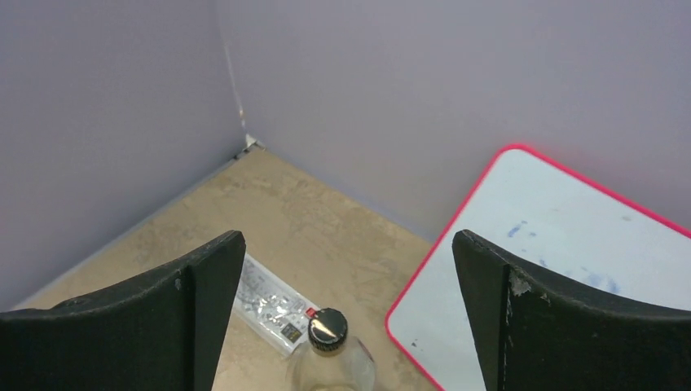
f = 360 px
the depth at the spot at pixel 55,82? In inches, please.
approximately 18.2in
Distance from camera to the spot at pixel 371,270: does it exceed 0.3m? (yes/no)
yes
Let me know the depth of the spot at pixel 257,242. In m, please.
approximately 0.599m
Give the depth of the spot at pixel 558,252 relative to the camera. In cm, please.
approximately 36.9cm
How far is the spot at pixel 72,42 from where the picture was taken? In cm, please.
approximately 45.9cm
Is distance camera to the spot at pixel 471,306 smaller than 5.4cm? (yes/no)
no
